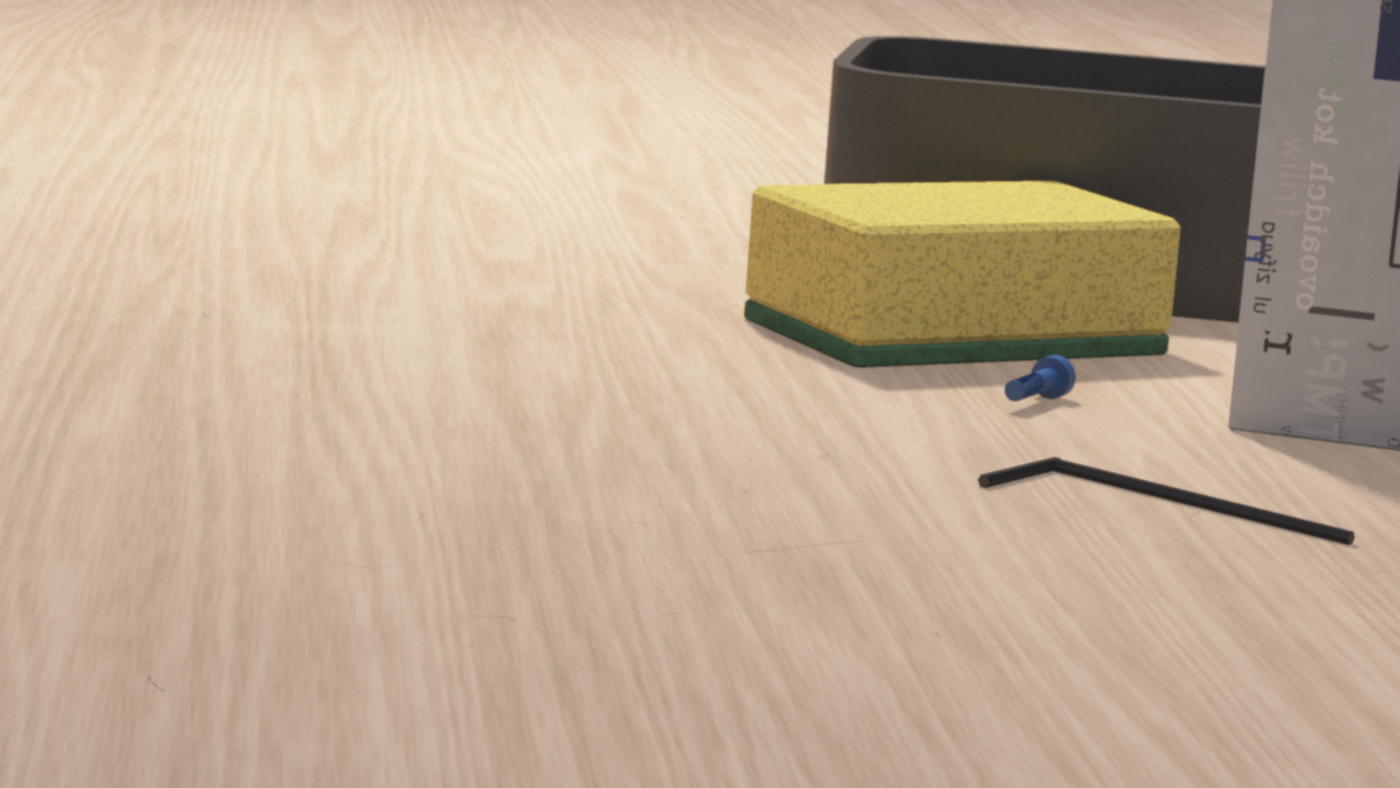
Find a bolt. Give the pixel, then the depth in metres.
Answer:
(1043, 380), 0.893 metres

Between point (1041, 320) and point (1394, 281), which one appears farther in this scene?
point (1041, 320)

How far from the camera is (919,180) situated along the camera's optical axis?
1034 millimetres

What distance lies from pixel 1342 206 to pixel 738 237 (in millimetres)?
296

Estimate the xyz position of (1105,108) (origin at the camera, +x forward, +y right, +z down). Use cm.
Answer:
(102.1, 12.3, -8.6)

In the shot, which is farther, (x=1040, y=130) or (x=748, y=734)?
(x=1040, y=130)

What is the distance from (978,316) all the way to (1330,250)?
113mm

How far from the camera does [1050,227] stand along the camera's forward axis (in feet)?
3.10

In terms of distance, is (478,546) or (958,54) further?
(958,54)

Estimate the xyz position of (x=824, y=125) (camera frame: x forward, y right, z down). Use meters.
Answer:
(1.391, 0.051, -0.111)

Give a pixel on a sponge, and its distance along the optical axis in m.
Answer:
(959, 272), 0.933 m

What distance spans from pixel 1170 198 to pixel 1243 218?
23 millimetres

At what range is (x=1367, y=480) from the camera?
32.92 inches

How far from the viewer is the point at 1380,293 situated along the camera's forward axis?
86.3 centimetres

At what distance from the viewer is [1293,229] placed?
0.87 m

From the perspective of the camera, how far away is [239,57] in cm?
147.7

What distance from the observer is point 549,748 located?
1.950 feet

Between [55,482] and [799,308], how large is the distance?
0.27 metres

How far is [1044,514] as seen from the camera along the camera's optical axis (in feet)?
2.56
